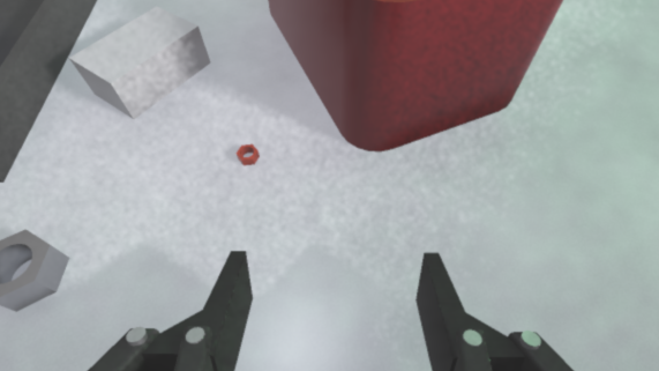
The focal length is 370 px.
camera depth of the bin seen at [413, 44] (inches)	5.6
camera depth of the block seen at [142, 60] (inches)	7.7
camera depth of the nut seen at [246, 150] (inches)	7.6
